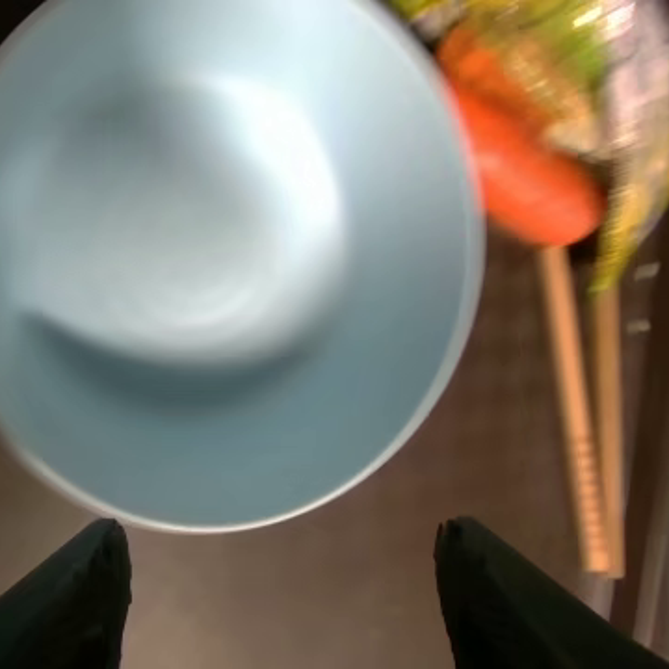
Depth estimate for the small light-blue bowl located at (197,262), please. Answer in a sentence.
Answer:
In this image, the depth of the small light-blue bowl located at (197,262) is roughly 6.6 inches.
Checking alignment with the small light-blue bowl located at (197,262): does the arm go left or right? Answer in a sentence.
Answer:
The small light-blue bowl located at (197,262) lies to the gripper's left.
